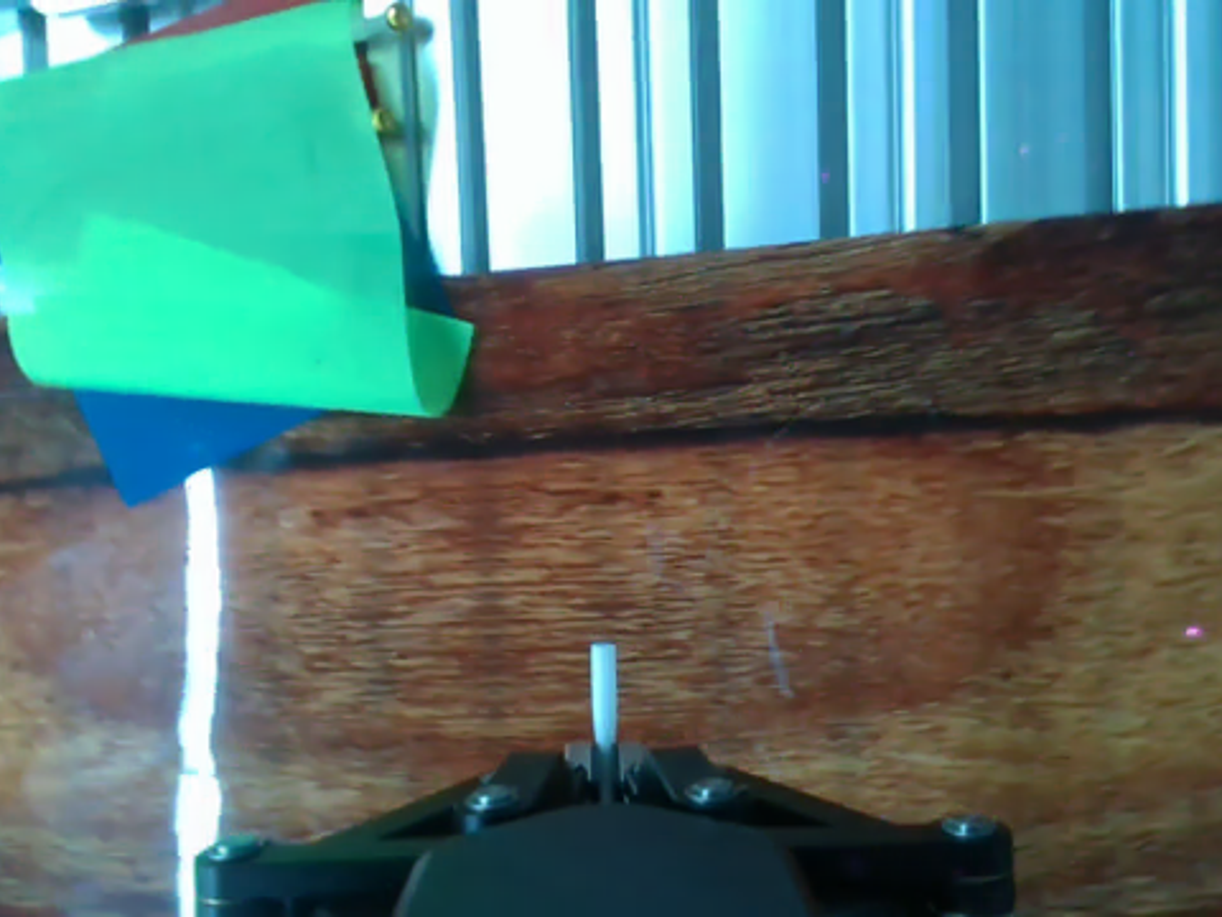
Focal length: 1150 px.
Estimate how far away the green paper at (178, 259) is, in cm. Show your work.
Physical span ≈ 14.1 cm
Edge pixels: (8, 305), (394, 201)
Span in the image = √((394 − 8)² + (305 − 201)²) = 400 px
Distance = focal length × physical span ÷ span in the image = 1150 × 14.1 ÷ 400 = 40.5 cm
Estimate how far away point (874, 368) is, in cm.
36.7
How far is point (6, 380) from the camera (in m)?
0.420
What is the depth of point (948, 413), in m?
0.364
